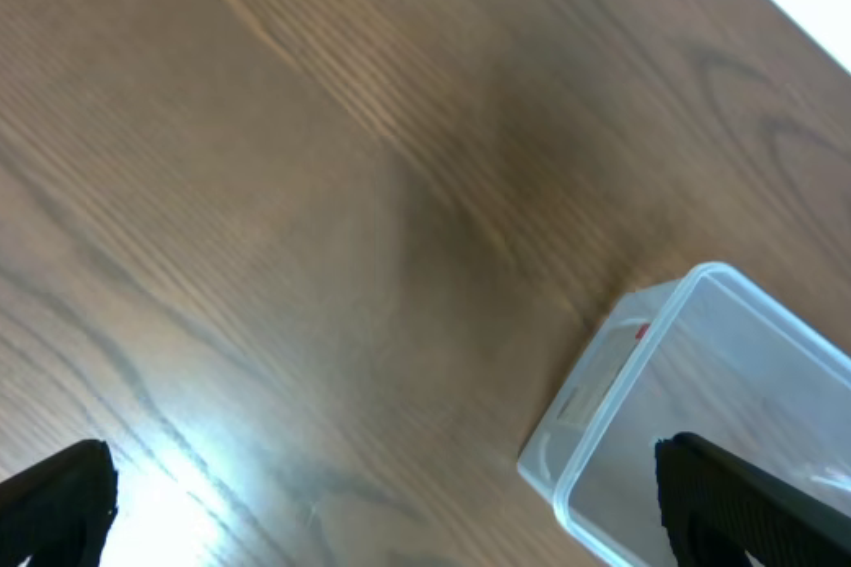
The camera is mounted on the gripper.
Estimate how much forward motion is left before the fingertips draw even with the container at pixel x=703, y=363. Report lengths in mm. Roughly is fine.
Around 273 millimetres.
Give me the side offset to the container, measured from the fingertips. Report lengths in mm. Roughly is fine.
Right 236 millimetres.
